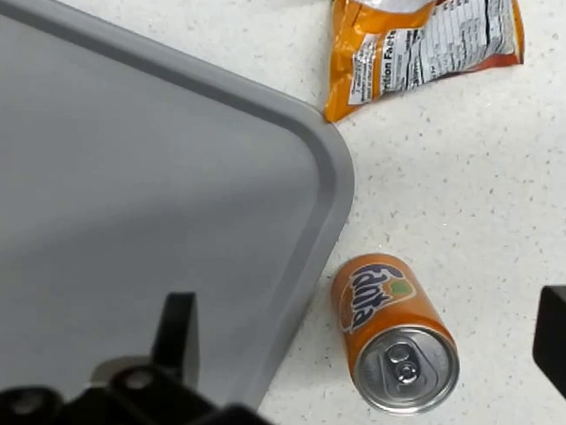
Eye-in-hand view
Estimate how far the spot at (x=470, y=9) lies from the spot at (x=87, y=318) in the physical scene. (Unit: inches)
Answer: approximately 11.9 in
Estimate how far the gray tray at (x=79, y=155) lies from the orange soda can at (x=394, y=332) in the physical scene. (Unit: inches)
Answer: approximately 8.6 in
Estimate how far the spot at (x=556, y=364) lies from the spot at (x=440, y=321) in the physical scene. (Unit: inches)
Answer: approximately 6.9 in
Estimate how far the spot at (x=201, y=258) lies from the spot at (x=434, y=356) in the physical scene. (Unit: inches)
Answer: approximately 6.4 in
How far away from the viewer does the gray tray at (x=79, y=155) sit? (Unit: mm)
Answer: approximately 389 mm
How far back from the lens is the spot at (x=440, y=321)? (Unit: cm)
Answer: approximately 33.0 cm
